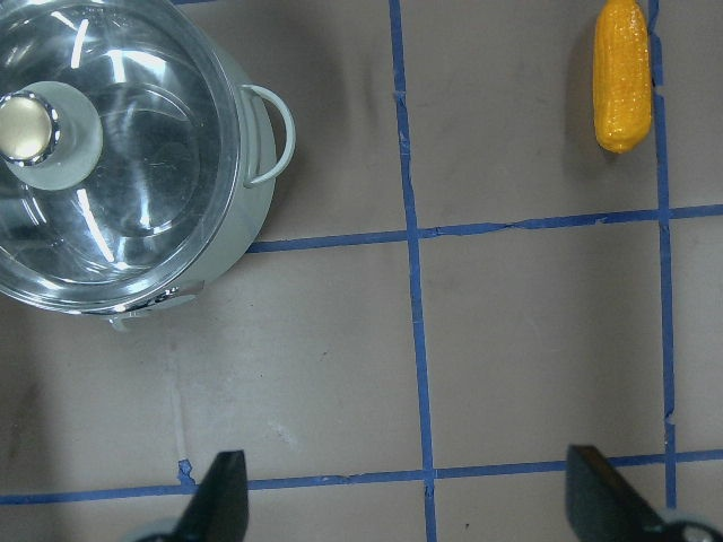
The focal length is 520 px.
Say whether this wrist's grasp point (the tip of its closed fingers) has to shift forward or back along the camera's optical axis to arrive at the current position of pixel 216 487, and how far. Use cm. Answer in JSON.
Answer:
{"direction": "back", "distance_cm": 3.6}

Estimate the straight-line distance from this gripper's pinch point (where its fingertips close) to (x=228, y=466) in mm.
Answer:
54

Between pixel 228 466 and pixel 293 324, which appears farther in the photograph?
pixel 293 324

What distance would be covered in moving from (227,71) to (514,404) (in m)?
0.394

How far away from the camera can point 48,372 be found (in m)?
0.526

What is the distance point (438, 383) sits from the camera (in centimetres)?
51.5

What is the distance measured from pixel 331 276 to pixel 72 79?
10.47 inches

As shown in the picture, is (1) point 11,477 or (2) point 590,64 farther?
(1) point 11,477

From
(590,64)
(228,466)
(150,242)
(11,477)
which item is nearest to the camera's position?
(228,466)

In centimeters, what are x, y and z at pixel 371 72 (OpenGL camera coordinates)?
(0.3, 18.4, -49.2)

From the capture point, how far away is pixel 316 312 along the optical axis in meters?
0.513

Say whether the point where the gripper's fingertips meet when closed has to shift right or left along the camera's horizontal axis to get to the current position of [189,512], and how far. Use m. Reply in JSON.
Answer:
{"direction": "left", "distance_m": 0.050}

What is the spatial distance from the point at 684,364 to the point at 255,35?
0.519 metres

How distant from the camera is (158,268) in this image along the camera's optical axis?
376mm

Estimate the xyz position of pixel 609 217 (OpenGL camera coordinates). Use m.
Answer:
(0.230, 0.048, -0.497)

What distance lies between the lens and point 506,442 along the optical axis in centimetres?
51.8

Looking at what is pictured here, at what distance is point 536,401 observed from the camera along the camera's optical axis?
51.4 cm

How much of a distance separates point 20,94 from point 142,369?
0.972 ft

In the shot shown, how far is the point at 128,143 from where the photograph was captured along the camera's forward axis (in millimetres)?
380

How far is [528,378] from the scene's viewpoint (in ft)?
1.680

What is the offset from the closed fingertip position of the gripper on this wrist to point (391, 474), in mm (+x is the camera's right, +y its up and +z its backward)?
(12, -148, -364)

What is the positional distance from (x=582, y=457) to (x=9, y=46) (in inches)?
18.24

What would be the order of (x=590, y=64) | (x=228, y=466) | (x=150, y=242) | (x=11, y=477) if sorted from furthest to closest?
(x=11, y=477)
(x=590, y=64)
(x=150, y=242)
(x=228, y=466)

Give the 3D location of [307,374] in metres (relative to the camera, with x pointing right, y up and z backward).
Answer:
(-0.060, -0.106, -0.518)

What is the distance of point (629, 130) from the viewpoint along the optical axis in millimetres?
453

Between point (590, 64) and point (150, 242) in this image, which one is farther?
point (590, 64)

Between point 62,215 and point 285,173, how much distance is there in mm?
195
